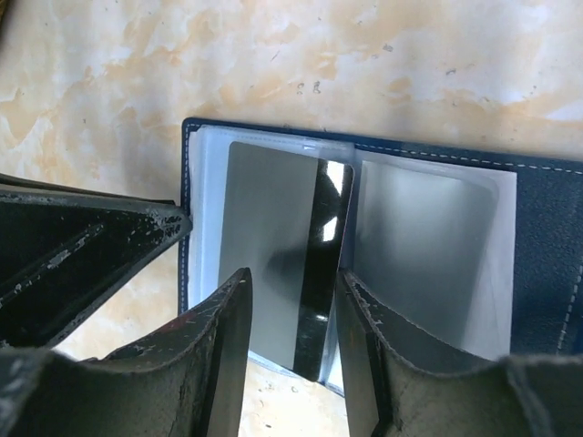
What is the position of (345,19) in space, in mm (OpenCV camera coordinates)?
(19, -68, 134)

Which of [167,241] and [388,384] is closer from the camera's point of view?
[388,384]

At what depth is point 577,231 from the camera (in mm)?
109

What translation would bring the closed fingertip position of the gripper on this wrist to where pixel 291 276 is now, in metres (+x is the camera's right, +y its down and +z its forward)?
(-0.001, 0.001, 0.003)

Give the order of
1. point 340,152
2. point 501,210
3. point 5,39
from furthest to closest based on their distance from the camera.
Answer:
point 5,39
point 340,152
point 501,210

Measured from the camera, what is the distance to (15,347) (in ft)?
0.447

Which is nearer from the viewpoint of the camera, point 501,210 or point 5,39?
point 501,210

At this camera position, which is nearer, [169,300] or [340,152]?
[340,152]

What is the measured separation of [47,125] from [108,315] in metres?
0.120

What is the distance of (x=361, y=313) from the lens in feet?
0.318

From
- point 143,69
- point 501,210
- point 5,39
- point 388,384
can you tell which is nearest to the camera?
point 388,384

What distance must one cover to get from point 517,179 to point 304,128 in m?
0.077

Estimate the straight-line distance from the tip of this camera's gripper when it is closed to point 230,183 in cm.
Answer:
4.6

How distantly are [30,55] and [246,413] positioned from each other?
0.235 m

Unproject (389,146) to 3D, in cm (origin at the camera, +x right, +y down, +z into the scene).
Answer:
(3.3, -2.5, 13.3)

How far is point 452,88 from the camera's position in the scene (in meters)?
0.121

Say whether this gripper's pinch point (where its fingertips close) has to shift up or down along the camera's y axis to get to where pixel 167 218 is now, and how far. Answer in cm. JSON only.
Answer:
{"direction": "up", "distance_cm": 2.2}

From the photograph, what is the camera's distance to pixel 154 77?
0.608 feet

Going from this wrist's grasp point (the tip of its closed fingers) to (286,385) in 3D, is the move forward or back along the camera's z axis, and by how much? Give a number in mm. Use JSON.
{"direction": "forward", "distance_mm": 32}

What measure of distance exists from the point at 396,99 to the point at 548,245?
0.214 ft

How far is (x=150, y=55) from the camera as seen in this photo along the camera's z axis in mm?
184

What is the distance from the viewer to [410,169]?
131 millimetres

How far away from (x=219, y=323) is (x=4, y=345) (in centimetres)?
9.1

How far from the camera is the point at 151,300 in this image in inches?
8.60

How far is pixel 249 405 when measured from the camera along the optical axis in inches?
7.71

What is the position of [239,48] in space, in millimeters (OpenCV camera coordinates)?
(-21, -68, 158)
